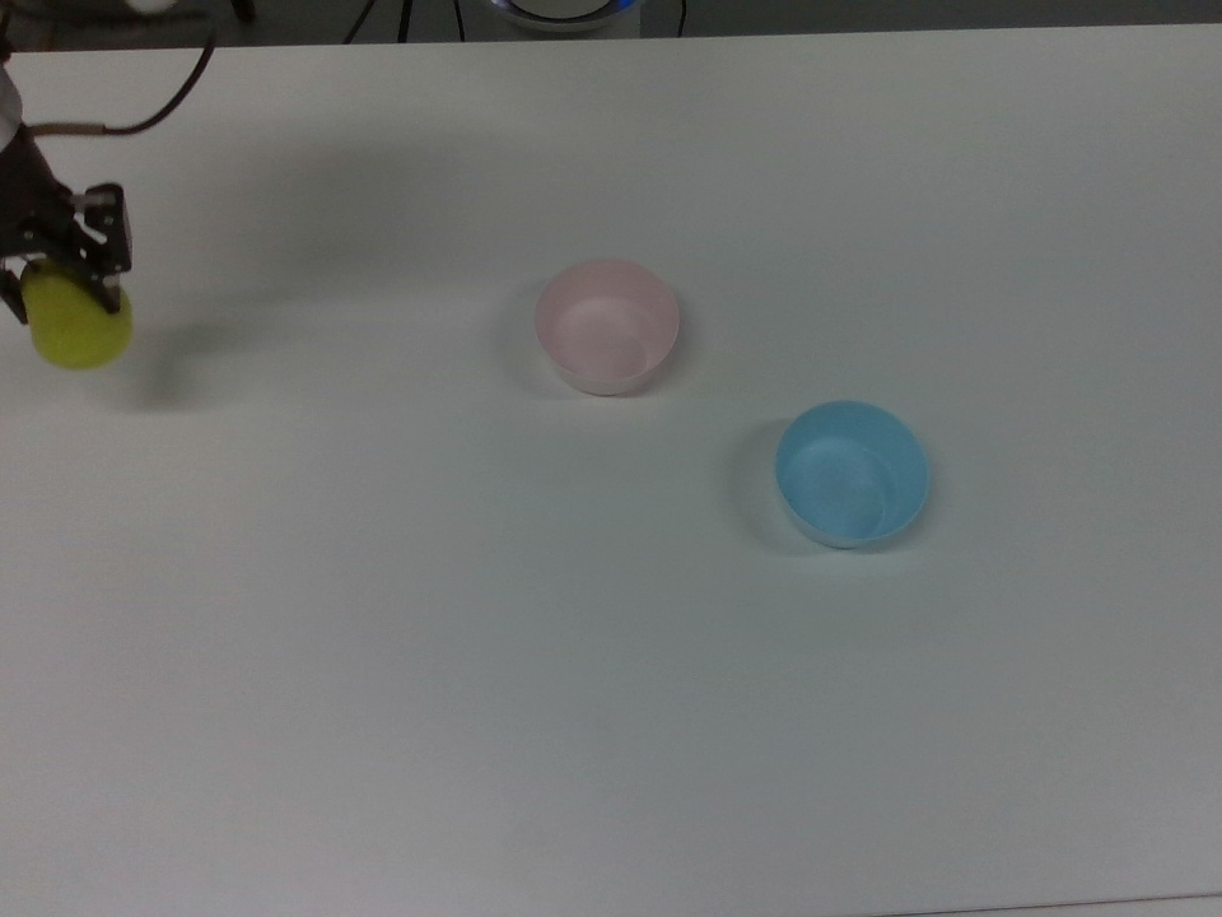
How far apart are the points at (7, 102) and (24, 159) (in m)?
0.041
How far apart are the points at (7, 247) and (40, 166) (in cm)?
7.4
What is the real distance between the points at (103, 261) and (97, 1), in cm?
23.8
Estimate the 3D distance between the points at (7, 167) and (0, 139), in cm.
2.4
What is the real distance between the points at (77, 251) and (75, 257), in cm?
0.5
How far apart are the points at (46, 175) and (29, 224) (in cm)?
3.9
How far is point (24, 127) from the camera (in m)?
0.672
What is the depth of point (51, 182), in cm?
69.8
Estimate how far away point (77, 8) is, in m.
0.567
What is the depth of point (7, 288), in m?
0.766
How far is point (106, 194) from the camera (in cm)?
72.6
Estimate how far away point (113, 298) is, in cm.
79.9
